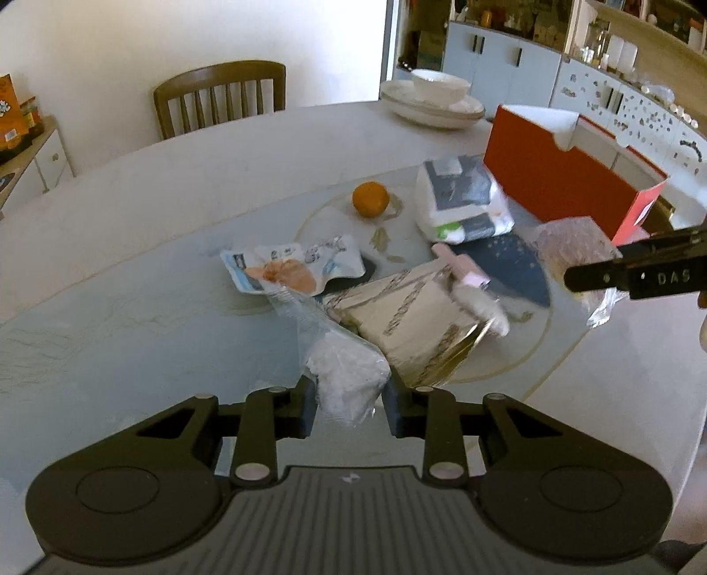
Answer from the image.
(1) Hey, which is nearer the camera, the spot at (207, 404) or the spot at (288, 130)? Reply in plain English.
Solution: In this photo, of the spot at (207, 404) and the spot at (288, 130), the one closer to the camera is the spot at (207, 404).
(2) Which is the more faraway one, the spot at (328, 380) or the spot at (204, 361)? Reply in plain English.
Solution: Of the spot at (328, 380) and the spot at (204, 361), the one farther from the camera is the spot at (204, 361).
(3) In this photo, does the spot at (373, 438) lie less than 8.4 cm from the point the shot was taken from? Return a boolean.
Solution: false
(4) Tell me the distance from the viewpoint to the spot at (579, 260). Give it in cm. No need to be exact. Reply in plain English.
Solution: Relative to the camera, the spot at (579, 260) sits at a depth of 20 cm.
(5) What distance is the spot at (216, 285) from the camera at, in cm? No need to be exact. Reply in plain English.
Solution: As far as I can tell, the spot at (216, 285) is 26 cm from the camera.
